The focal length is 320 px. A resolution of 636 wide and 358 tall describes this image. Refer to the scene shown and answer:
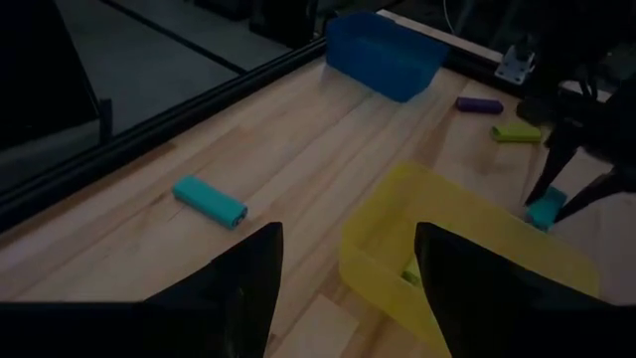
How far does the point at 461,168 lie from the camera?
0.43m

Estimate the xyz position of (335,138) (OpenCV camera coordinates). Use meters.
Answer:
(0.020, -0.058, 0.434)

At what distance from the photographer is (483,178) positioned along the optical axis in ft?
1.38

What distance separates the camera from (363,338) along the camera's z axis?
0.26 meters

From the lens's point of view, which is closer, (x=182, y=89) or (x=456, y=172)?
(x=456, y=172)

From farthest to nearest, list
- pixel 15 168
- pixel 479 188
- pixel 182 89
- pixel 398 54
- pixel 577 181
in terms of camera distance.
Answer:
pixel 182 89 > pixel 15 168 > pixel 398 54 > pixel 577 181 > pixel 479 188

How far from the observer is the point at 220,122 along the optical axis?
42.3 centimetres

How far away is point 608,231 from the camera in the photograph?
1.266 feet

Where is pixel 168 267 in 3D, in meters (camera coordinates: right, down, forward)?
(-0.133, 0.074, 0.280)

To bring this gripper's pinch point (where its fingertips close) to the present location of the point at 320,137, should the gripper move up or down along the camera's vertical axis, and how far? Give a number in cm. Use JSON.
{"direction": "up", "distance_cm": 7.8}

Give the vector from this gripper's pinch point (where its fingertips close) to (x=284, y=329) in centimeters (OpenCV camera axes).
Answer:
(-3.9, 10.0, 14.8)

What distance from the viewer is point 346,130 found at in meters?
0.45

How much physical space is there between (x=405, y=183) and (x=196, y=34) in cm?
251.8

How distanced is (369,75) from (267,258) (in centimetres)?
49.3

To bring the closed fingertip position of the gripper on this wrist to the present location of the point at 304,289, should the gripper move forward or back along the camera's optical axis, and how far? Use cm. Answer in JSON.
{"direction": "forward", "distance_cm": 17.4}

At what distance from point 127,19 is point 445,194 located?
286.7cm

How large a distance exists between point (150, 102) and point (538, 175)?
1.85m

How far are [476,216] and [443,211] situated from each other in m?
0.03

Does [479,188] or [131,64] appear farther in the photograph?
[131,64]

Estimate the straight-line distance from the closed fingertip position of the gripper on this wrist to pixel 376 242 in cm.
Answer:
22.2

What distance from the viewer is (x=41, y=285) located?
254 millimetres

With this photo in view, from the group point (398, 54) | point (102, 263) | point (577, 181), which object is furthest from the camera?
point (398, 54)

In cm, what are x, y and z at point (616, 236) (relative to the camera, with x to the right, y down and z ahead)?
(35.6, 6.5, 38.3)

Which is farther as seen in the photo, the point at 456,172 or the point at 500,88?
the point at 500,88

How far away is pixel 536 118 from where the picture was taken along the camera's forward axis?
339 mm

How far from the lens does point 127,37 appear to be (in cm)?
220.0

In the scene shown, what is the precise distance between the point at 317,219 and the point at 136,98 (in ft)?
5.96
